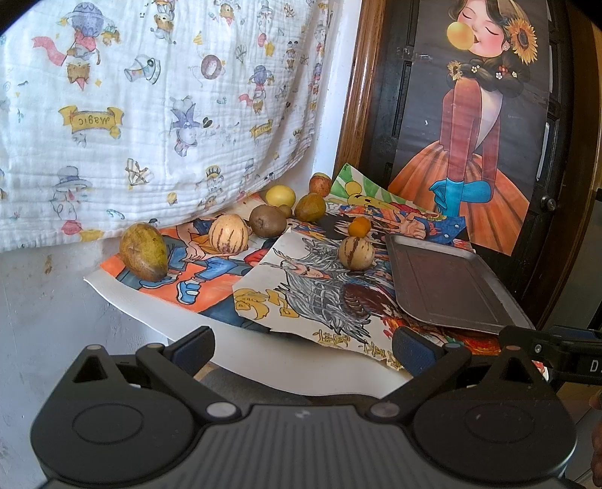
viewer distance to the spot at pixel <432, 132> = 882 mm.
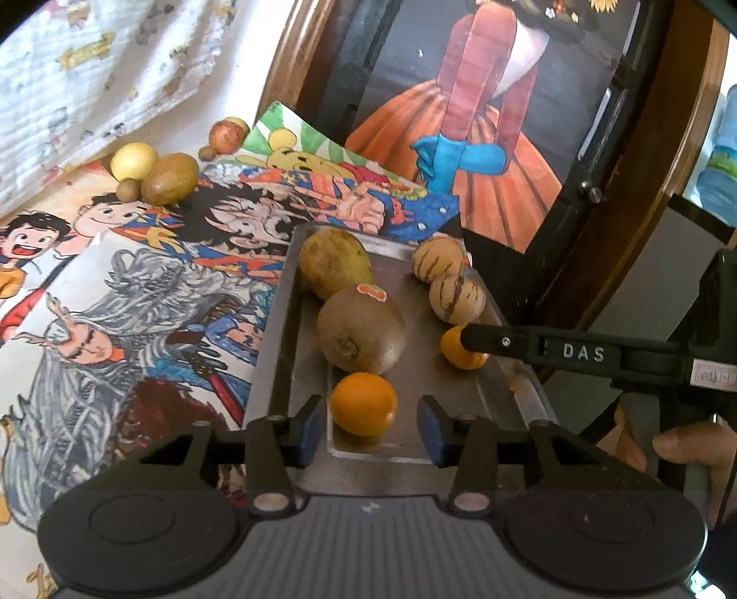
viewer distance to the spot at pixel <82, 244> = 207 mm.
